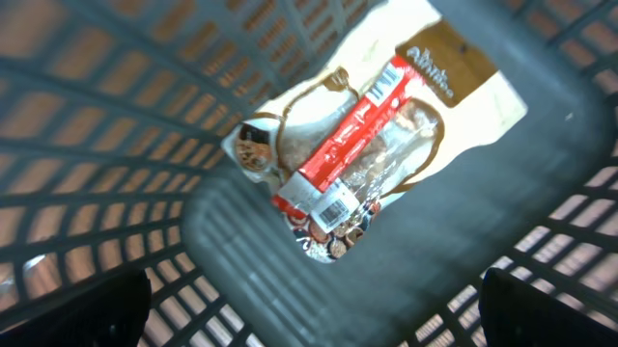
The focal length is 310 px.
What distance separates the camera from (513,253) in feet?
0.82

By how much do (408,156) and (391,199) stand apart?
0.132 feet

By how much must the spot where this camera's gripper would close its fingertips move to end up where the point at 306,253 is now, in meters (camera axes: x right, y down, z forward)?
(-0.003, 0.041, 0.203)

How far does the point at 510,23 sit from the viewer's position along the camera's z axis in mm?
262

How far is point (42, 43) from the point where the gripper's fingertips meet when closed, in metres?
0.13

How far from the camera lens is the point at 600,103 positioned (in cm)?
25.0

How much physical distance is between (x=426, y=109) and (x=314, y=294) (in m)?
0.20

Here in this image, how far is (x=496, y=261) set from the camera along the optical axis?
0.849 ft

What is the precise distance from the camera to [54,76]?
0.424 ft

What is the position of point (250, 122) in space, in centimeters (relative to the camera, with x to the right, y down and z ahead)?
(-5.3, -4.6, 27.8)

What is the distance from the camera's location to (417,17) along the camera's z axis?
0.27m

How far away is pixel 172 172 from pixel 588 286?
0.961 feet

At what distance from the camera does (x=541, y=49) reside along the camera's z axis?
0.26 metres

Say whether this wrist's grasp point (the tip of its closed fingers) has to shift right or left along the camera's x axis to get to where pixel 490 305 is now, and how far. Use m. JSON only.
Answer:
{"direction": "right", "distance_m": 0.048}

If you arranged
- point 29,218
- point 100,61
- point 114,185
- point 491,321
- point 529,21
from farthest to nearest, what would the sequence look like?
1. point 529,21
2. point 114,185
3. point 29,218
4. point 100,61
5. point 491,321

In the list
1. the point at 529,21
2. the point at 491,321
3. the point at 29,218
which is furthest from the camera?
the point at 529,21

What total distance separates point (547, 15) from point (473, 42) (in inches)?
2.04

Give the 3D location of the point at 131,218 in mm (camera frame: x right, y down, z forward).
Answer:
(-140, 35, 245)

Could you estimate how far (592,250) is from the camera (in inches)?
7.91

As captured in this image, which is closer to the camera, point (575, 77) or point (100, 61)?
point (100, 61)

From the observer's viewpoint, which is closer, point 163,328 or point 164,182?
point 163,328

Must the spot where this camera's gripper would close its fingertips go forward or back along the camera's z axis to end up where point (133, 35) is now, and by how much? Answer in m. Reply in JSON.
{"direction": "forward", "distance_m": 0.045}

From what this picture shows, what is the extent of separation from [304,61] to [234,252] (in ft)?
0.63

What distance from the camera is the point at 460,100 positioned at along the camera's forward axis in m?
0.26

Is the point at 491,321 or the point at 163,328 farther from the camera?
the point at 163,328

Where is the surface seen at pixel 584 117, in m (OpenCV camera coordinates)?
(0.228, -0.048, 0.258)

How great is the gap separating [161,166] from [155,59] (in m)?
0.10
